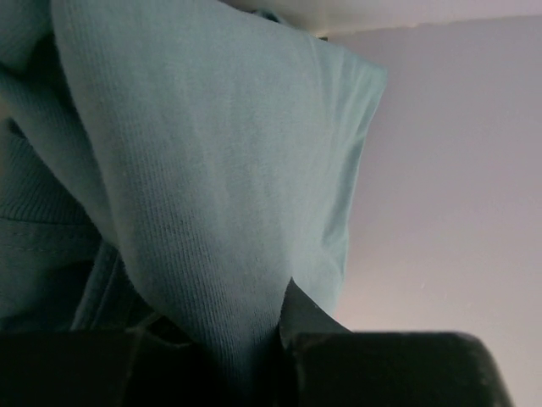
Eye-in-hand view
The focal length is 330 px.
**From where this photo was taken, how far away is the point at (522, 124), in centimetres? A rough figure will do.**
24 cm

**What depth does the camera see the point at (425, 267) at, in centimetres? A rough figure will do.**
31 cm

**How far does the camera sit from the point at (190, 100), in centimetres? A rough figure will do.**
9 cm

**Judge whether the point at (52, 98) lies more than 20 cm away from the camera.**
Nope

